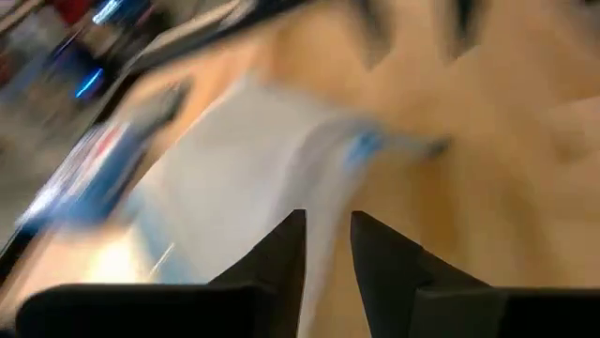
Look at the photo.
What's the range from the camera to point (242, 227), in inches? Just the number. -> 10.5
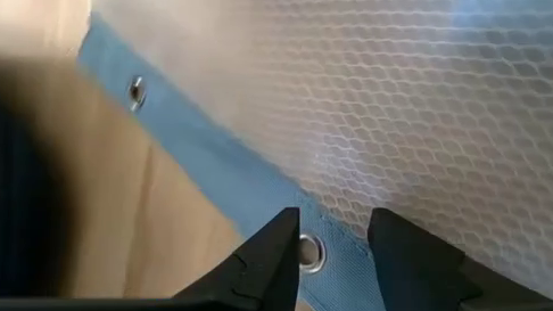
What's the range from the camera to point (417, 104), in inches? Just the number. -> 4.1
